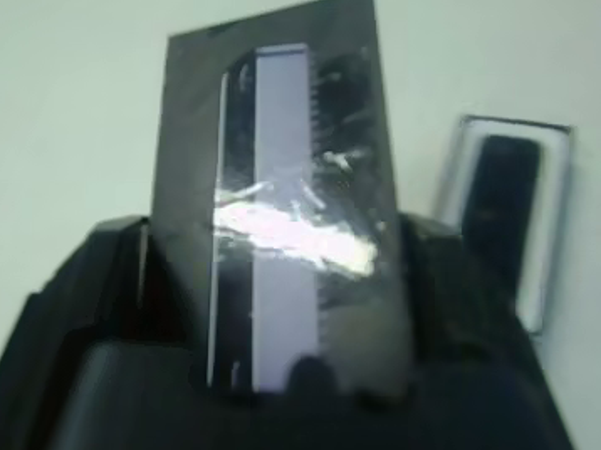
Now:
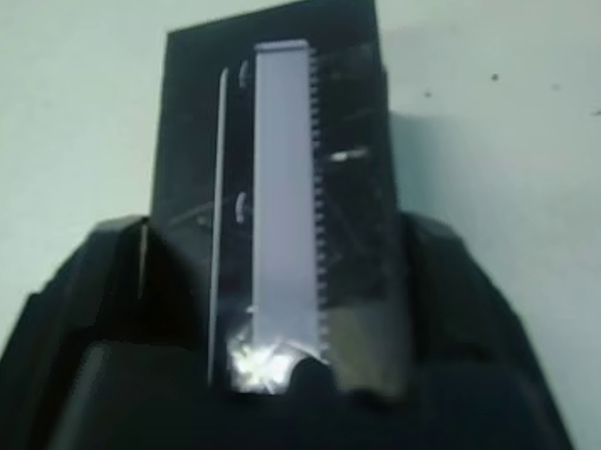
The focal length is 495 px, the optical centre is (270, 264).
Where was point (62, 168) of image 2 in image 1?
hidden
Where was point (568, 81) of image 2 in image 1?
out of view
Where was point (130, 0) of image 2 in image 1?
[388, 63]
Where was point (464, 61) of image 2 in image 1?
out of view
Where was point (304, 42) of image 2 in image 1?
moved
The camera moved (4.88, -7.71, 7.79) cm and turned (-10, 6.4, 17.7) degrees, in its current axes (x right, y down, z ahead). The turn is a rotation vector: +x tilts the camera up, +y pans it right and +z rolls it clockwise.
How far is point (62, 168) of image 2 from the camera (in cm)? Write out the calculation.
In image 1: hidden, so can't triangulate
Depth by eye ≈ 18.9 cm
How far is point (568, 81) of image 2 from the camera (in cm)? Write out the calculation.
In image 1: out of view, so can't triangulate
Depth by eye ≈ 15.6 cm
